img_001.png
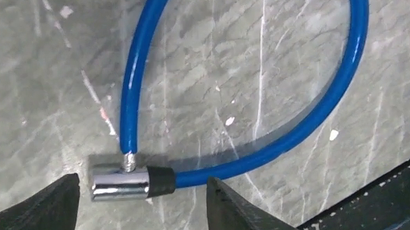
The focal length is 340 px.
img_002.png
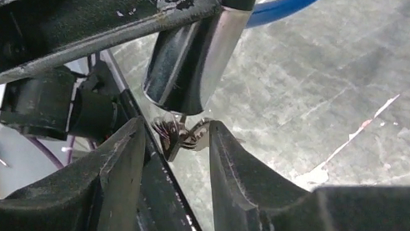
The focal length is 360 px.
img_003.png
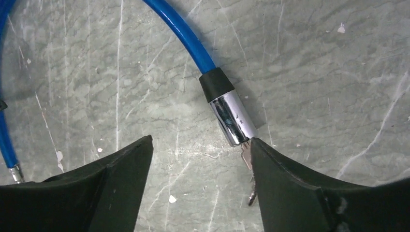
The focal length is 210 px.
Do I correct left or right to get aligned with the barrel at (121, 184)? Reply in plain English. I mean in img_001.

The barrel at (121, 184) lies to the gripper's left.

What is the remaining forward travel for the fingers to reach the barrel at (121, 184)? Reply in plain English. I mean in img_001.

The along-axis distance from the fingertips to the barrel at (121, 184) works out to 1.7 inches.

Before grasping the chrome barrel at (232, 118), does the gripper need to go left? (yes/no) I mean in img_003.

no

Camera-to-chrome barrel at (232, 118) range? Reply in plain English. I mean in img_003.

The distance from the camera to the chrome barrel at (232, 118) comes out to 6.2 inches.

